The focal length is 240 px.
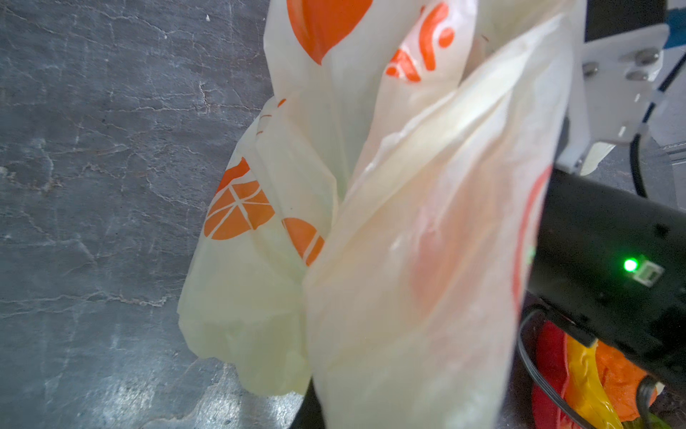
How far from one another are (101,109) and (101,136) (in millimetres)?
15

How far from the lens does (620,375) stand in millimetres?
221

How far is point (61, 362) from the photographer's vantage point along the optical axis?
119mm

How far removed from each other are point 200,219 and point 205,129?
0.186ft

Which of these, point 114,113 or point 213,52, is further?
point 213,52

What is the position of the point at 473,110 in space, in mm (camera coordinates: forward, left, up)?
(48, -26, 18)

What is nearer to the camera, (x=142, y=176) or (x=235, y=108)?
(x=142, y=176)

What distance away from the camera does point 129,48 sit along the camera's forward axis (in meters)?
0.151

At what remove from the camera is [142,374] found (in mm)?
131

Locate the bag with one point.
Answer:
(371, 186)

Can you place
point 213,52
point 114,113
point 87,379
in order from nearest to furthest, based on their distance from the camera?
point 87,379
point 114,113
point 213,52

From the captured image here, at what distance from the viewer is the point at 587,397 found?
194 millimetres

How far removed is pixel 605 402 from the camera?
19.0cm

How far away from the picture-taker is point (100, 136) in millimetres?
139

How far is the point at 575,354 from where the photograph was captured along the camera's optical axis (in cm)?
20.7

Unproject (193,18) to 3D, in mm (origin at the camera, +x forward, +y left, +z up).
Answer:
(170, 106, 124)

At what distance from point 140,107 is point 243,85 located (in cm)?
6.4

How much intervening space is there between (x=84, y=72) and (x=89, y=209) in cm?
7.7
